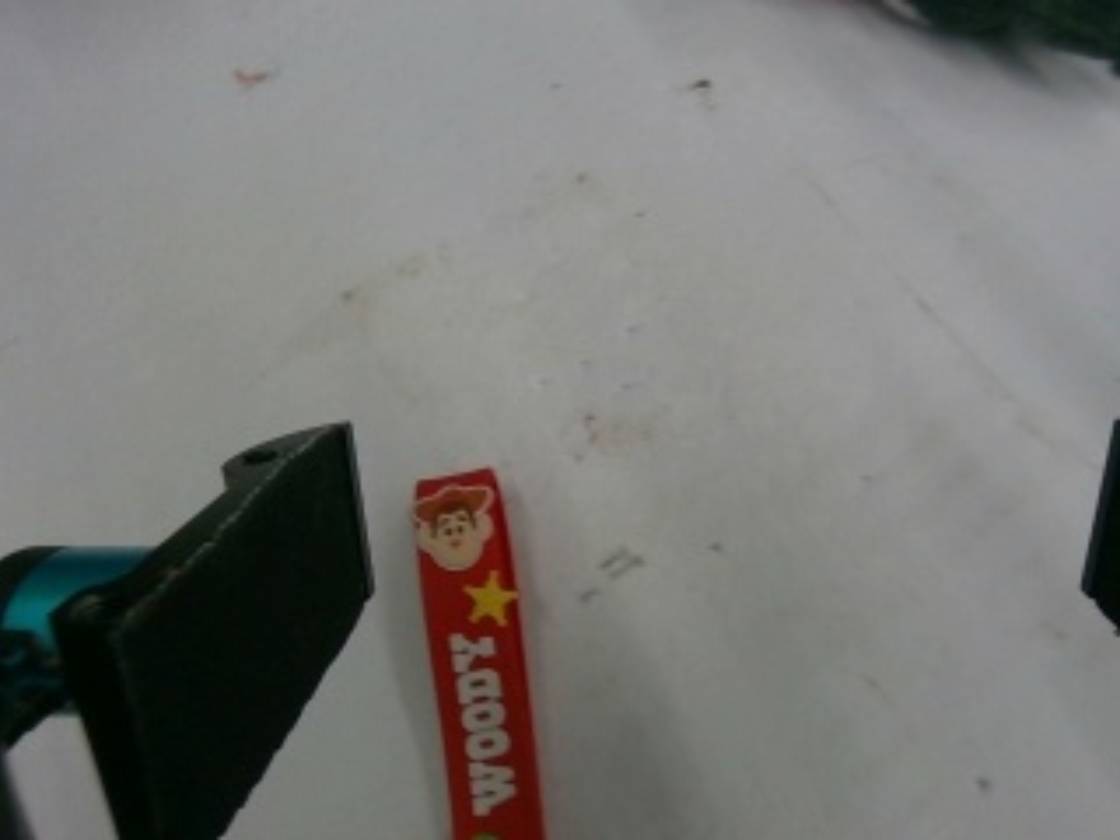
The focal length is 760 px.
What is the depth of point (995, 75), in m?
0.23
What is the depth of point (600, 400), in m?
0.18
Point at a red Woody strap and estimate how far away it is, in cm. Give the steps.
Position in the image: (470, 593)
Edges: (431, 664), (521, 653)
Size in the image = sqrt((521 - 431)^2 + (664 - 653)^2) = 91 px
True size: about 1.7 cm
Distance from the camera = focal length * true size / size in the image = 760 * 1.7 / 91 = 14.2 cm
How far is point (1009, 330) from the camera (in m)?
0.19
